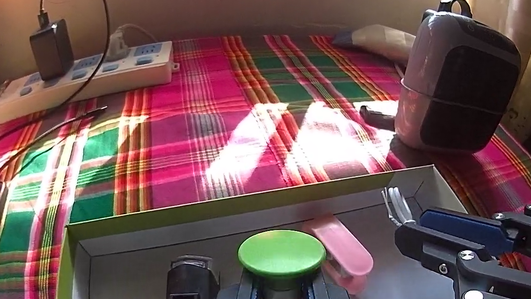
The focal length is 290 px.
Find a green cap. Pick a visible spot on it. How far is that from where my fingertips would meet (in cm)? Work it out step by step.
Where the fingertips would meet: at (280, 264), depth ≈ 13.1 cm
Green cap: at (276, 254), depth ≈ 10.6 cm
Ahead = object depth - fingertip depth = 10.6 - 13.1 = -2.5 cm
Right of the fingertips ≈ -0.1 cm
Down from the fingertips ≈ -1.1 cm
Straight-line distance = √(ahead² + right² + down²) = √((-2.5)² + (-0.1)² + (-1.1)²) = 2.7 cm
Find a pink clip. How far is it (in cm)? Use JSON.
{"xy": [349, 262], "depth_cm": 14.4}
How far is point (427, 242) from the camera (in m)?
0.128
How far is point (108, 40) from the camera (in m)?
0.242
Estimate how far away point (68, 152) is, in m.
0.208
